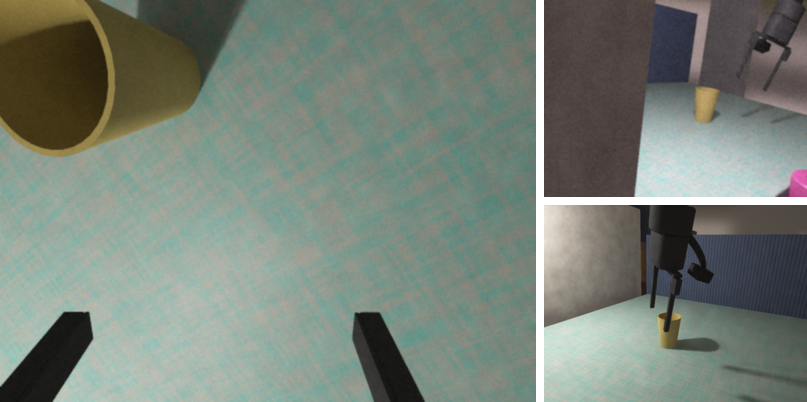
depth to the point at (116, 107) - 15.0 cm.
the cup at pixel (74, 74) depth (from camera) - 20.3 cm.
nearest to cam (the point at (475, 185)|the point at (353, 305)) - The point at (475, 185).
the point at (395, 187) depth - 21.7 cm.
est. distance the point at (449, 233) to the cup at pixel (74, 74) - 22.6 cm.
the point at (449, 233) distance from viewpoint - 21.5 cm.
